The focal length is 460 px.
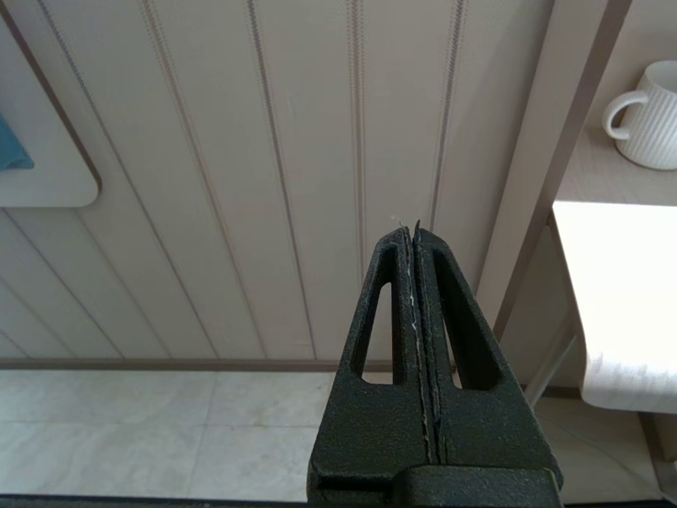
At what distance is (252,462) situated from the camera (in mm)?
1030

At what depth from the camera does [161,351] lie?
1.144 metres

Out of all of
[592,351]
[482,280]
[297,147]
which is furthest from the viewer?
[482,280]

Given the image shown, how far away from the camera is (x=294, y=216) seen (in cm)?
78.6

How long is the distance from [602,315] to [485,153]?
334 millimetres

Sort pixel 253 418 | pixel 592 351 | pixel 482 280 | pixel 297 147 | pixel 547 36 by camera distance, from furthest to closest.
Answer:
pixel 253 418, pixel 482 280, pixel 297 147, pixel 547 36, pixel 592 351

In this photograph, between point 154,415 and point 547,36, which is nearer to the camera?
point 547,36

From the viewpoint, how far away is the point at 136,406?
3.706 ft

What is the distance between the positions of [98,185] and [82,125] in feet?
0.340

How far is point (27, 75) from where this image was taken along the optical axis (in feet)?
2.028

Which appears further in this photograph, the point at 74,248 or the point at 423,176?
the point at 74,248

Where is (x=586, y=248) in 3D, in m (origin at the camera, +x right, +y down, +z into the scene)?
(0.250, -0.006, 0.450)

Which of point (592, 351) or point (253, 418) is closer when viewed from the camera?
point (592, 351)

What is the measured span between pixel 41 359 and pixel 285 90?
3.280ft

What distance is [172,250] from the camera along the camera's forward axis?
34.15 inches

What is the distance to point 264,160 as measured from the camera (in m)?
0.705

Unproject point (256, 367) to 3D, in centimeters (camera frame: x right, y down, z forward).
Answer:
(-20.2, 28.2, 116.3)

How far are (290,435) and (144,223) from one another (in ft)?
1.872

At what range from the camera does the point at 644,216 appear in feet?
1.553

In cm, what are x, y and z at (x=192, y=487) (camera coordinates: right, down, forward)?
(-31.1, 50.2, 101.1)

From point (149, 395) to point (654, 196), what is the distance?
1113mm

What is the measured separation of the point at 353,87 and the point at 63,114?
15.79 inches

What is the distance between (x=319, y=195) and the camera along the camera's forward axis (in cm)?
74.9
